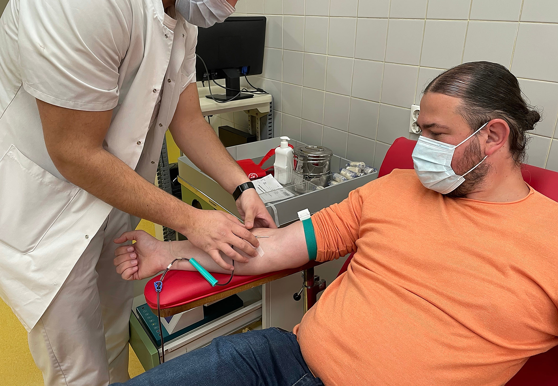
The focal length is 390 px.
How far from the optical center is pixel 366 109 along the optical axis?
177 cm

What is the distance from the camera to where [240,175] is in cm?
133

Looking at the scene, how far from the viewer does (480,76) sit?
980 mm

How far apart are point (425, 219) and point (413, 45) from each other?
2.67 ft

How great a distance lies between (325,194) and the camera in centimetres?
155

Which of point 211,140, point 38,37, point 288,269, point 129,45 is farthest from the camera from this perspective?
point 211,140

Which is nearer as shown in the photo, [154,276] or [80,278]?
[80,278]

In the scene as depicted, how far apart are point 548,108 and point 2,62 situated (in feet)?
5.09

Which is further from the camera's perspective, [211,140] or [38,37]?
[211,140]

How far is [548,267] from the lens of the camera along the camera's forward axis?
87 centimetres

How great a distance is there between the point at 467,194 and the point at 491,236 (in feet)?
0.46

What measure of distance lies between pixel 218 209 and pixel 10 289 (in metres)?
0.79

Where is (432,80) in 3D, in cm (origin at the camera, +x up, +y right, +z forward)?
(32, 44, 113)

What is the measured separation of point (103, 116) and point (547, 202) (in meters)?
1.10

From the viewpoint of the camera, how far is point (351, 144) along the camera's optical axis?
1893 millimetres

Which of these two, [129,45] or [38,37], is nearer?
[38,37]

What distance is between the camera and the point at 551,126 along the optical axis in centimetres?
125

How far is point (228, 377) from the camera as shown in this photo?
37.0 inches

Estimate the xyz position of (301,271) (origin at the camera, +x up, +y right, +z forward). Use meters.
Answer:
(-0.27, 0.08, 1.35)

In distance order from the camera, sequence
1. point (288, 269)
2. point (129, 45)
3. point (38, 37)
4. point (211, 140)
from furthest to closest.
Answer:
point (211, 140)
point (288, 269)
point (129, 45)
point (38, 37)

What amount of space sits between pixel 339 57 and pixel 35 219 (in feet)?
4.58

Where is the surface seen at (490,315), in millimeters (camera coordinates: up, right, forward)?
(-274, 473, 882)

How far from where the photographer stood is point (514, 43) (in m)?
1.27
